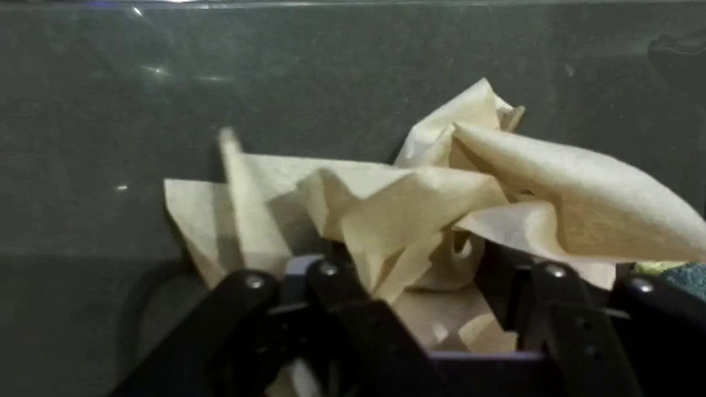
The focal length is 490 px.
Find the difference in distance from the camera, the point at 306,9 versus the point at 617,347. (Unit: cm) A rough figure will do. Approximately 7 cm
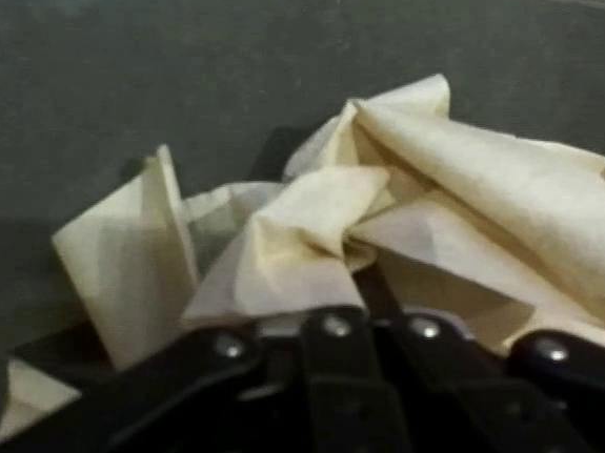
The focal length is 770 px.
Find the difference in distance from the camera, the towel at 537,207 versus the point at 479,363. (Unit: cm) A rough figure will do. Approximately 3 cm
